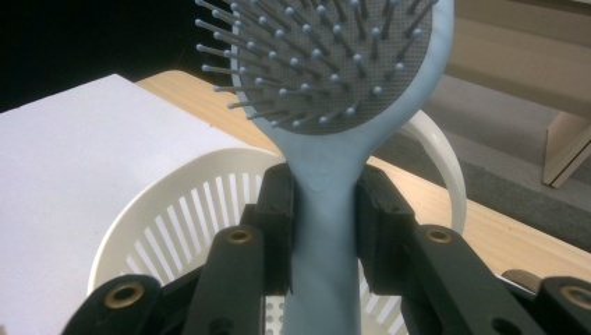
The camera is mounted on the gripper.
Operator: Given the point at (388, 39) and the point at (48, 39), return the one closer to the camera.
Robot: point at (388, 39)
Operator: Find the depth of the point at (421, 212). In centimeters, please. Just the number.
Robot: 30.9
Operator: Checking: how far is the point at (421, 212) from the point at (530, 78)? In centimeters, please. Just the number.
Robot: 124.3
Operator: What's the range from the camera to the point at (530, 78)? In centimeters, please. Just the number.
Robot: 118.0
Operator: Estimate the extra distance from the camera to the point at (561, 92) compared with the point at (310, 231). In centimeters, please. Just the number.
Robot: 105.9
Operator: does the point at (293, 55) exceed 6.6 cm in distance from the camera
Robot: yes
Operator: What's the distance between the point at (310, 231) and the point at (48, 39)? In centimeters, please. Just the number.
Robot: 109.0
Operator: How far is the point at (561, 92) away from the point at (293, 55)? In centimeters, please. Just the number.
Robot: 149.5
